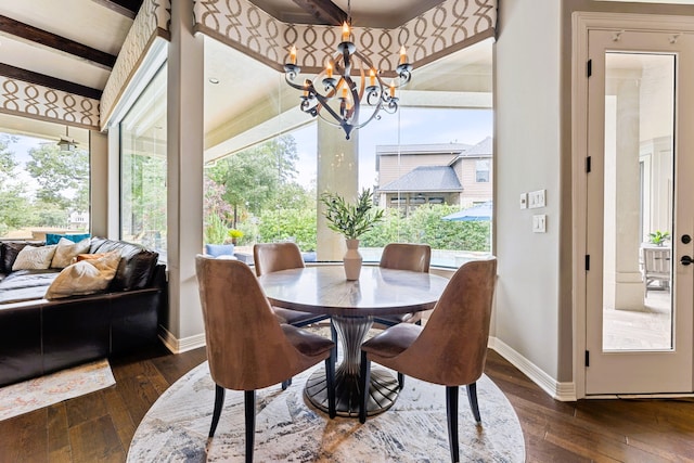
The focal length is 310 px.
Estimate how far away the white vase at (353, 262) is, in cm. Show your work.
Endpoints: (352, 238), (352, 281)
Physical size ≈ 27.8 cm
Size in the image = 281 - 238 = 43 px
Depth = focal length · physical size / size in the image = 310 · 27.8 / 43 = 200.4 cm
